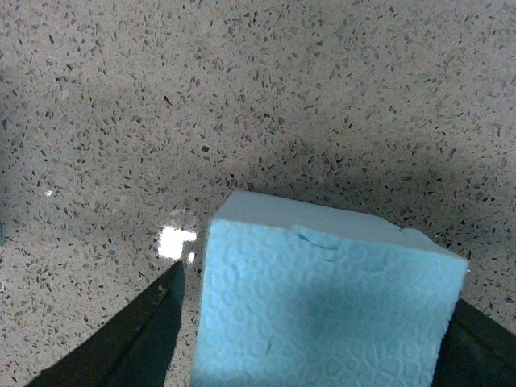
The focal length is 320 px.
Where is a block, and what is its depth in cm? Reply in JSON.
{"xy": [323, 296], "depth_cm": 7.0}
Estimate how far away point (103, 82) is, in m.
0.13
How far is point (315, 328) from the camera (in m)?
0.07
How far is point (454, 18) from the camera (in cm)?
11.9
